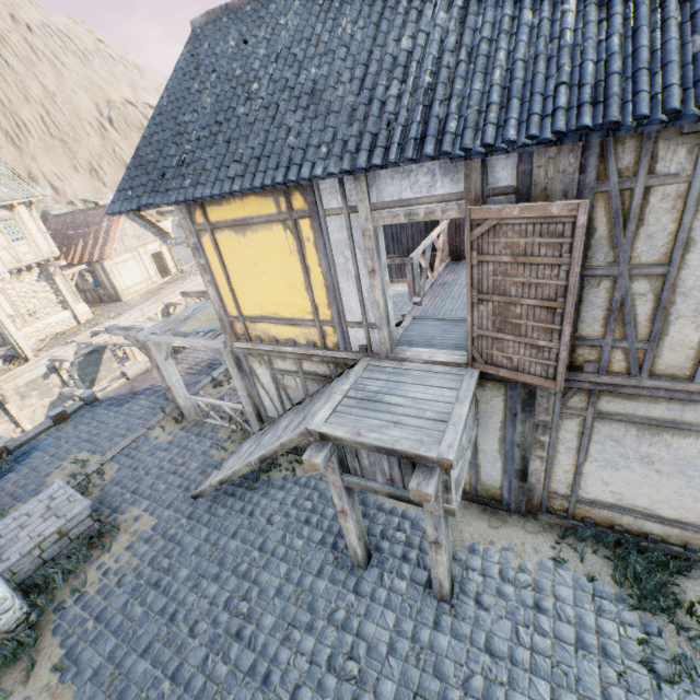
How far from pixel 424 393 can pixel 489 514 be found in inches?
126

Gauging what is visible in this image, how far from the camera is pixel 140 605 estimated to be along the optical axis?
237 inches

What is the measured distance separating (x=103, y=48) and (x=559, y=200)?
11684cm

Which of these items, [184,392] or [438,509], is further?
[184,392]

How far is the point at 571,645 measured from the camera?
4.57 m

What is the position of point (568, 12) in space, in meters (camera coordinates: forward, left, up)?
(3.28, -2.05, 3.16)

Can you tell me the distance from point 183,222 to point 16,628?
291 inches

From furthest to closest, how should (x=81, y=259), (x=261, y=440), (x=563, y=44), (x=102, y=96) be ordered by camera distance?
(x=102, y=96) → (x=81, y=259) → (x=261, y=440) → (x=563, y=44)

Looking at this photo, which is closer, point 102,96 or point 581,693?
point 581,693

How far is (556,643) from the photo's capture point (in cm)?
462

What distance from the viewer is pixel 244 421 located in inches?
372

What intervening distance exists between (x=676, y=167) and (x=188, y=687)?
333 inches

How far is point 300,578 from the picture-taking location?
234 inches

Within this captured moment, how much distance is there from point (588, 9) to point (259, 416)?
26.8 feet

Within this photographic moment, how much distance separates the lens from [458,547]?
591 cm

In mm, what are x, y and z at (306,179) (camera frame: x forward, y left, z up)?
(4188, 517, 2035)

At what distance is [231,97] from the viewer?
18.4ft

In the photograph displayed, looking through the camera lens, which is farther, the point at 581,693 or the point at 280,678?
the point at 280,678

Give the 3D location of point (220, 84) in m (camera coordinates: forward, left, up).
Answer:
(5.88, 2.18, 4.46)

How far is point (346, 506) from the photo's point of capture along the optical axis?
5.09m

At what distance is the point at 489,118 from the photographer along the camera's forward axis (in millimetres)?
3260

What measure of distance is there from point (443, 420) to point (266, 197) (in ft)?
13.4

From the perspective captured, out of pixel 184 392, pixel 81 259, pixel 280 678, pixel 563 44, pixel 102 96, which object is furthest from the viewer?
pixel 102 96
